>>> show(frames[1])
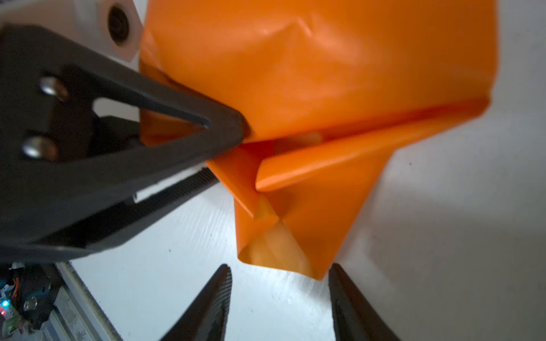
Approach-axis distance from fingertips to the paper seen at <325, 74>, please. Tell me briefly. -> Roughly 0.3 inches.
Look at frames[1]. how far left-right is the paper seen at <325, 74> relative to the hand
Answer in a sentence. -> That's 0.6 inches to the right.
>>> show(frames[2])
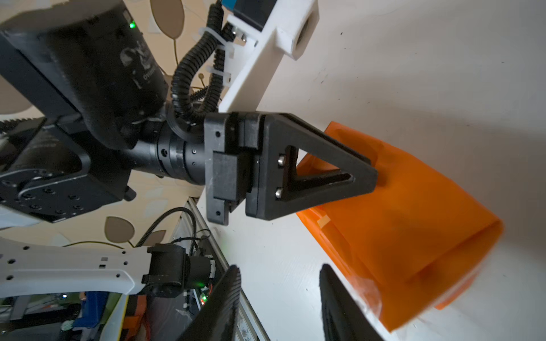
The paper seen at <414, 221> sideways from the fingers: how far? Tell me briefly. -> Something like 3.2 inches to the right.
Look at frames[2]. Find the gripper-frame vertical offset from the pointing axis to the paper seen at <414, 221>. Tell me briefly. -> 0.3 inches up in the tool frame.
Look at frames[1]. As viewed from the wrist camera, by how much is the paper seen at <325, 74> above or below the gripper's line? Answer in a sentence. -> Shift 3.3 inches up to line up.
